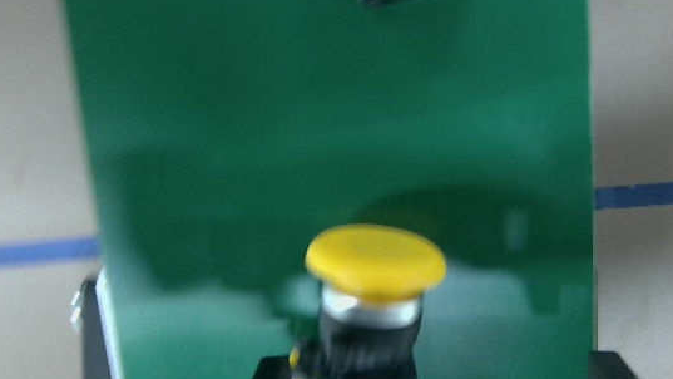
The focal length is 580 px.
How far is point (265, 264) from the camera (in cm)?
19.7
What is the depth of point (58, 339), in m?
0.282
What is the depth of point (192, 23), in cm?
18.3
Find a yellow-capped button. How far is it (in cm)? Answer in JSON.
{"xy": [377, 264], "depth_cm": 17.7}
